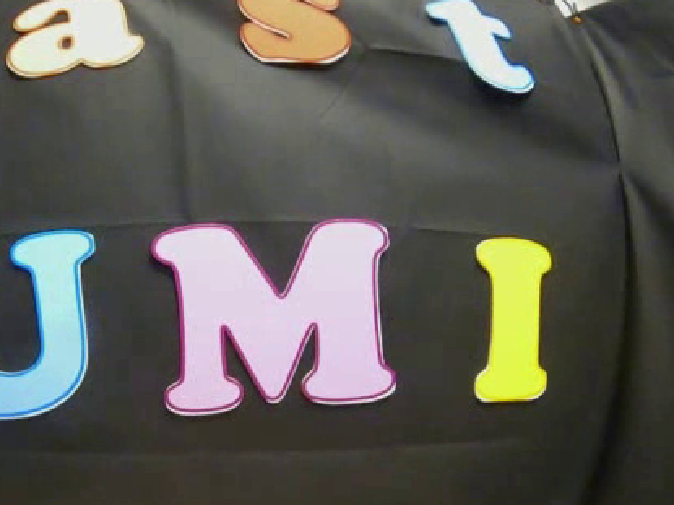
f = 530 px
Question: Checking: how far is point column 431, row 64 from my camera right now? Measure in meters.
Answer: About 0.929 m

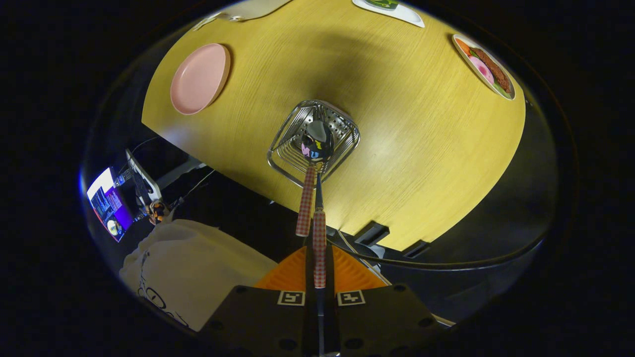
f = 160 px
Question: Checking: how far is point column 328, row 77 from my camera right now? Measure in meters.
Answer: About 0.193 m

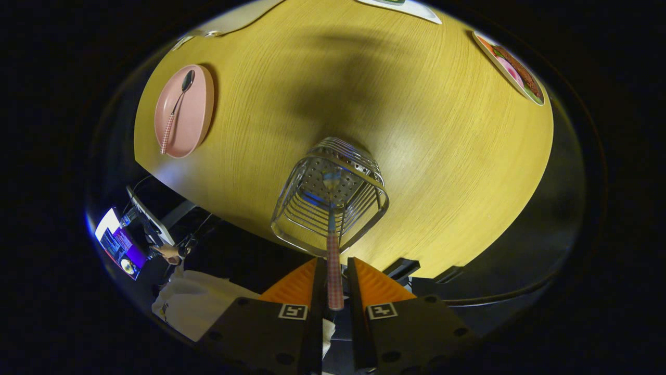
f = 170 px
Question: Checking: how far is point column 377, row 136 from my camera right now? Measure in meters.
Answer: About 0.187 m

